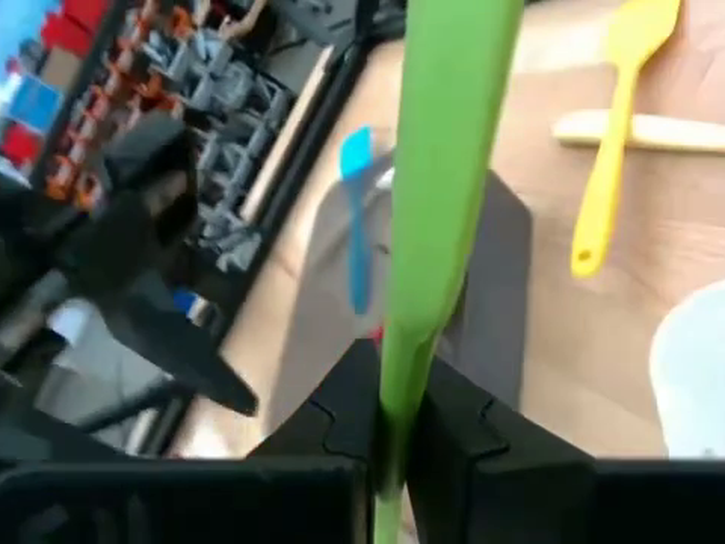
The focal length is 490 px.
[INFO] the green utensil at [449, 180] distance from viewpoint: 6 cm
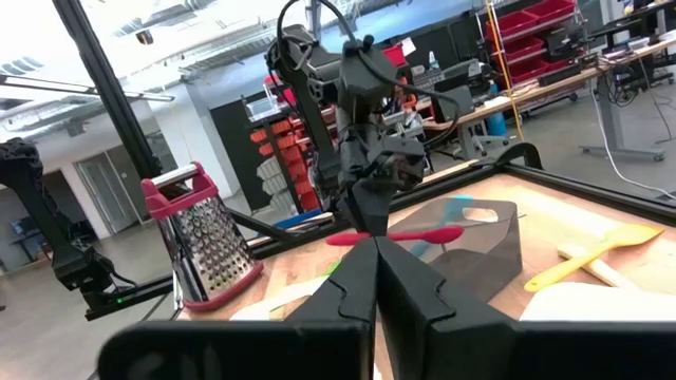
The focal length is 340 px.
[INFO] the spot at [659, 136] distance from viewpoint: 290 cm
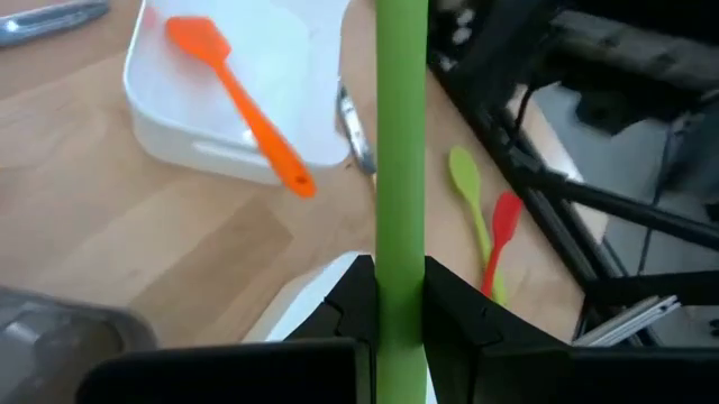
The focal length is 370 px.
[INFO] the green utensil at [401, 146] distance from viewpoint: 8 cm
